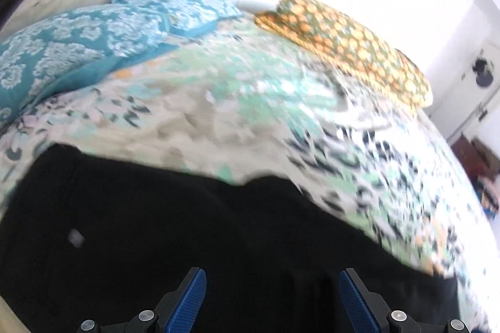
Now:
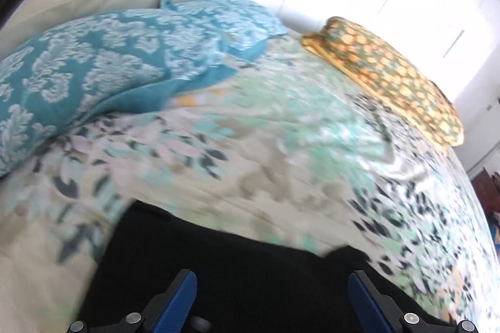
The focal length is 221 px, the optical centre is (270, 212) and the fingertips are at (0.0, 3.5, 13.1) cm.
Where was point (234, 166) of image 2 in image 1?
[156, 116]
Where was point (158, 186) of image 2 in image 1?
[82, 138]
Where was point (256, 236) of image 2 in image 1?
[162, 166]
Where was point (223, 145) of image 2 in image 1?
[149, 101]
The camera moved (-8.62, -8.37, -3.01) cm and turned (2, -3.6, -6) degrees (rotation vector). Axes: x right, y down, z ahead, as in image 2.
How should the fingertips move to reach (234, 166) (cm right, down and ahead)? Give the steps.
Match in image 1: (156, 116)
Lens distortion: too large to triangulate
Estimated depth ≈ 32.4 cm
Right of the camera ≈ -5.4 cm
Down from the camera ≈ -6.9 cm
From the fingertips = (right, down, depth) - fingertips = (-5.4, -6.9, 32.4) - (0.0, 3.5, 13.1) = (-5.4, -10.4, 19.3) cm
Would closing now pinch that exact spot? no
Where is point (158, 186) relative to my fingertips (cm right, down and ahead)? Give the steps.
Match in image 1: (82, 138)
Lens distortion: too large to triangulate
Estimated depth ≈ 25.2 cm
Right of the camera ≈ -14.3 cm
Down from the camera ≈ -3.3 cm
From the fingertips = (right, down, depth) - fingertips = (-14.3, -3.3, 25.2) - (0.0, 3.5, 13.1) = (-14.3, -6.8, 12.1) cm
Would closing now pinch that exact spot? no
